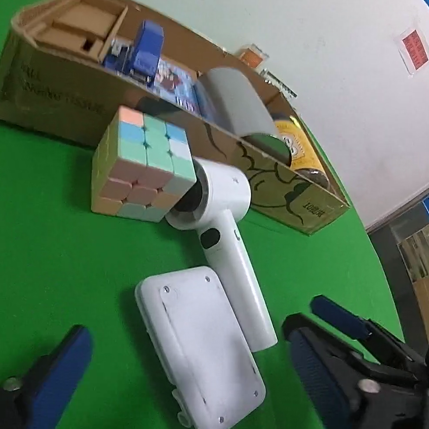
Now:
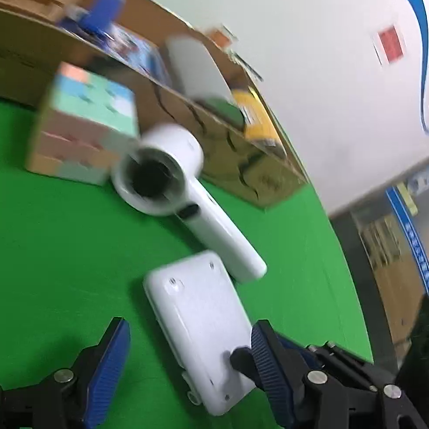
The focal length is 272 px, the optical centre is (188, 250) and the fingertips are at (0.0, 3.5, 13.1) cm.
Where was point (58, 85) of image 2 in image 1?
[118, 131]
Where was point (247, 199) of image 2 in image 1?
[292, 225]
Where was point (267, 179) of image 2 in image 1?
[311, 205]
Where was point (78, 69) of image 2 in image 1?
[133, 112]
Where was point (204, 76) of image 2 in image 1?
[249, 110]
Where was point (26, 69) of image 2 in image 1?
[78, 109]
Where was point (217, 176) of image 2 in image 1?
[264, 205]
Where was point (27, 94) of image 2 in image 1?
[79, 133]
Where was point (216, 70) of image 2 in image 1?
[259, 101]
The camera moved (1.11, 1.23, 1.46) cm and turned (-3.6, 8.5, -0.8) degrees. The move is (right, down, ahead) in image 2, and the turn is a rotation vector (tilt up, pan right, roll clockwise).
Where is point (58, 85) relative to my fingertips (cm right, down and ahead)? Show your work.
Same point in image 1: (118, 131)
Lens distortion: too large to triangulate
Depth ~ 12.2 cm
Right of the camera ~ -7.5 cm
Down from the camera ~ -9.6 cm
Offset = (right, down, depth) - fingertips = (-7.5, -9.6, 12.2) - (0.0, 3.5, 13.1) = (-7.5, -13.1, -0.9) cm
Between the fingers? no
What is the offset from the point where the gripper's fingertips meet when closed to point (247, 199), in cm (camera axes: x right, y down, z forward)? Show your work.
Same point in image 1: (292, 225)
Lens distortion: too large to triangulate
Depth ~ 32.8 cm
Right of the camera ~ 7.3 cm
Down from the camera ~ -6.4 cm
Offset = (right, down, depth) - fingertips = (7.3, -6.4, 32.8) - (0.0, 3.5, 13.1) = (7.3, -9.9, 19.7) cm
Between the fingers? no
